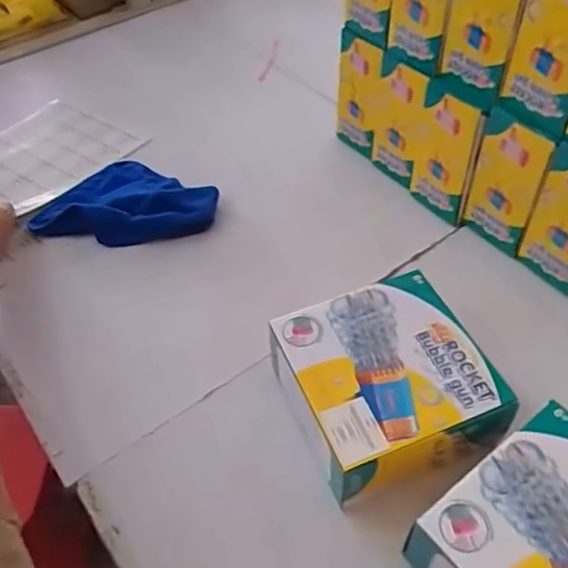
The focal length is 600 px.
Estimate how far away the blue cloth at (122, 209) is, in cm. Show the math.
Edge pixels: (30, 219), (215, 218)
True size ≈ 24.2 cm
Size in the image = √((215 - 30)² + (219 - 218)²) = 185 px
Distance from the camera = focal length × true size / size in the image = 600 × 24.2 / 185 = 78.5 cm
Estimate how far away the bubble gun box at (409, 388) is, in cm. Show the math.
Edge pixels: (298, 418), (477, 344)
True size ≈ 17.6 cm
Size in the image = √((477 - 298)² + (418 - 344)²) = 194 px
Distance from the camera = focal length × true size / size in the image = 600 × 17.6 / 194 = 54.4 cm
